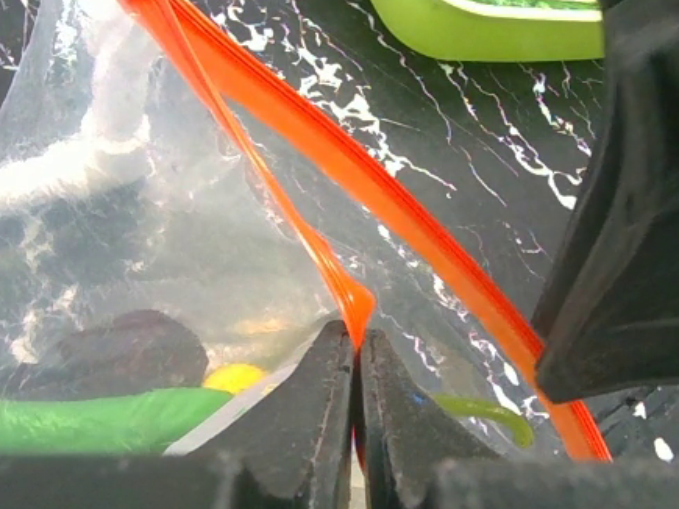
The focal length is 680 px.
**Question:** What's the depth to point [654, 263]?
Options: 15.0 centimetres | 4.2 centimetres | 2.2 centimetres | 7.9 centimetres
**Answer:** 15.0 centimetres

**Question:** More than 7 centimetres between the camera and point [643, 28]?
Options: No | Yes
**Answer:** Yes

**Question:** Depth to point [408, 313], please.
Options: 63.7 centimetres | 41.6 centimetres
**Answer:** 41.6 centimetres

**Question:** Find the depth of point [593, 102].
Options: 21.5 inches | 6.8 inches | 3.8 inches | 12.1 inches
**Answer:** 21.5 inches

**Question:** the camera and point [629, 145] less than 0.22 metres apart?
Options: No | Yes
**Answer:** Yes

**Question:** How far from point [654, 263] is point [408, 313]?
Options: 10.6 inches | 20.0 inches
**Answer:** 10.6 inches

